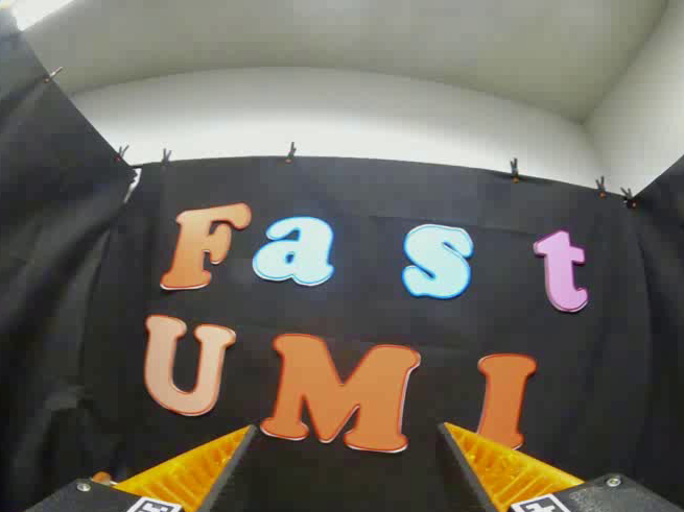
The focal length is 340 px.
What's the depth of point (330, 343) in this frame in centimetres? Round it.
around 77 centimetres
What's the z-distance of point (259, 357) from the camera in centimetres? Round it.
around 78 centimetres
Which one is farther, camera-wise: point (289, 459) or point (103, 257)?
point (103, 257)
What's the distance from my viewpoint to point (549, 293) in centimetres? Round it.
around 76 centimetres
